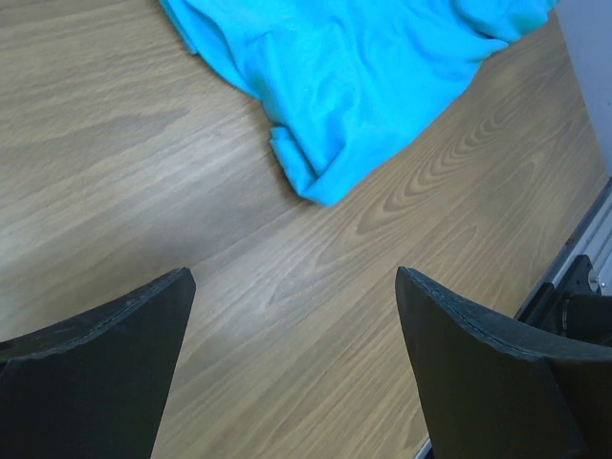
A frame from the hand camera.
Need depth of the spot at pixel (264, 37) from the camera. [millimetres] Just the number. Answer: 232
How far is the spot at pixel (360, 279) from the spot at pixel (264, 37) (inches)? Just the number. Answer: 7.1
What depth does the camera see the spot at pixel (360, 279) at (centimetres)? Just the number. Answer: 28.8
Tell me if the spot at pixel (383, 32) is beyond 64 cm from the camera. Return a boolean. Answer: False
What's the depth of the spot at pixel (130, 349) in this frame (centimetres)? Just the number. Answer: 10.0
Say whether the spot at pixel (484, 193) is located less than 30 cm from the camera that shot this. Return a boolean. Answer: False
